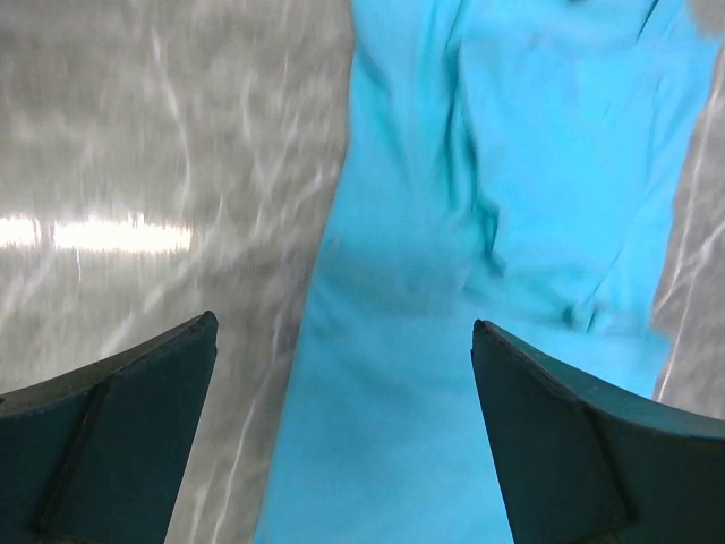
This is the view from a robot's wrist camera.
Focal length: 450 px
<question>Guess how far the surface at <107, 51> is from the lens.</question>
<answer>8.3 in</answer>
<question>Is the surface at <48, 121> nearer the camera than the surface at <409, 473>, or is it the reverse?</question>
<answer>the surface at <48, 121></answer>
<question>Checking: how far is the surface at <62, 192> from my camera right now?</question>
<answer>8.1 in</answer>
<question>Say the depth of the surface at <364, 501>.</question>
<answer>10.0 in</answer>
<question>Please tell me the depth of the surface at <518, 247> as seen from the camera.</question>
<answer>10.9 in</answer>
<question>Report the depth value at the surface at <459, 398>.</question>
<answer>10.7 in</answer>
<question>need distance the surface at <107, 51> to the surface at <459, 398></question>
<answer>10.5 in</answer>
